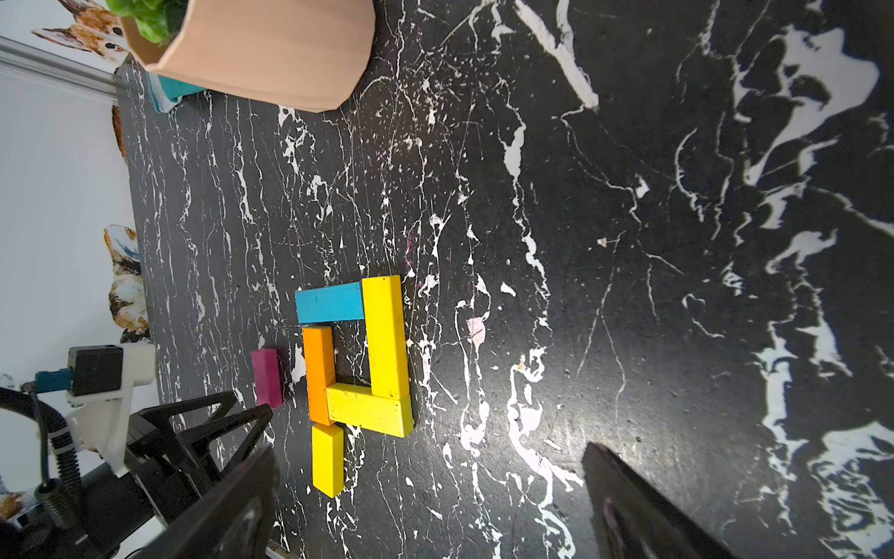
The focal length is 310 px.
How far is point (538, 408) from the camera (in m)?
0.20
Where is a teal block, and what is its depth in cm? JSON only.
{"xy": [333, 303], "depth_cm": 27.6}
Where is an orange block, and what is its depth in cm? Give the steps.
Location: (318, 334)
Endpoints: (316, 325), (324, 425)
Apparent span = √((324 - 316)² + (425 - 325)²) = 100 px
Actual span ≈ 8.9 cm
Depth = focal length · actual span / apparent span = 310 · 8.9 / 100 = 27.6 cm
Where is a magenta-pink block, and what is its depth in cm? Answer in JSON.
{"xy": [265, 364], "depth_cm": 34.6}
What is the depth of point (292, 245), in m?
0.33
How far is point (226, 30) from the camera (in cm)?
16.7
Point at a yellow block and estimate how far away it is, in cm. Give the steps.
Location: (370, 412)
Endpoints: (365, 428), (372, 393)
Apparent span = √((372 - 365)² + (428 - 393)²) = 36 px
Actual span ≈ 3.0 cm
Depth = focal length · actual span / apparent span = 310 · 3.0 / 36 = 25.8 cm
